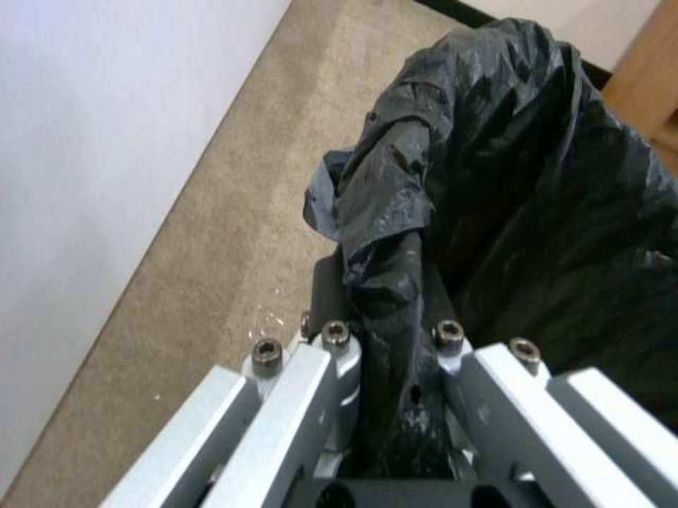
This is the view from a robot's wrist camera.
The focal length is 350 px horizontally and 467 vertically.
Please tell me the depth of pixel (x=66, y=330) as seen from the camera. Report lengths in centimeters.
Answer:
Roughly 37.8 cm
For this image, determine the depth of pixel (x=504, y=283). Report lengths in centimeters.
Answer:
Roughly 20.2 cm
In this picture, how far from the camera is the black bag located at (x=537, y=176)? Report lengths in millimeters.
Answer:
Roughly 180 mm
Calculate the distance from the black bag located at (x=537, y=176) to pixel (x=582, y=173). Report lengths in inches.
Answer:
Roughly 0.9 in
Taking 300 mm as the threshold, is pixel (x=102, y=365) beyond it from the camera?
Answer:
Yes
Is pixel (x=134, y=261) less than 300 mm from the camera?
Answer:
No
